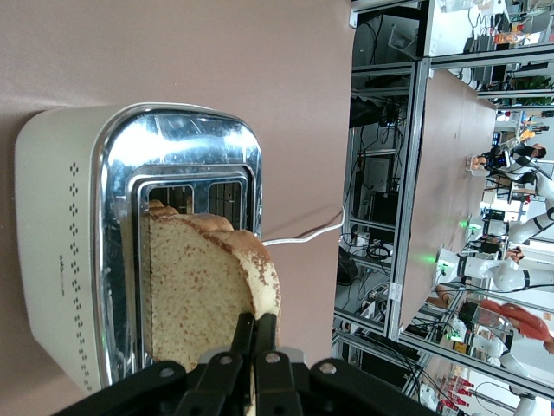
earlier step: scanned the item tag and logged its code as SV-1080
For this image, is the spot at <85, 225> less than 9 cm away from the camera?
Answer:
No.
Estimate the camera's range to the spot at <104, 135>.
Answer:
19.6 cm.
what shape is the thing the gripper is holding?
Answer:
it's a flat slice with rounded corners.
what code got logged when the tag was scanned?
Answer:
it was SV-1080
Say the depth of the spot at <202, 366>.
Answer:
11.9 cm.
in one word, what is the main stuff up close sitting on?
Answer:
table
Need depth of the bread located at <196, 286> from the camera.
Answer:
18.3 cm.
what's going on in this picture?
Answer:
a black gripper is holding a slice of bread at a white and chrome toaster, with robot arms and people in the background.
